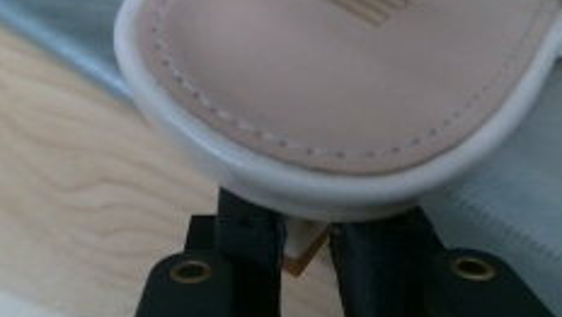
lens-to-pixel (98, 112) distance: 0.164 m.
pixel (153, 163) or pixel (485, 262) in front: Pixel (485, 262).
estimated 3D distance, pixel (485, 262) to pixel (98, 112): 0.127 m.
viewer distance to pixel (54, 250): 0.148 m.
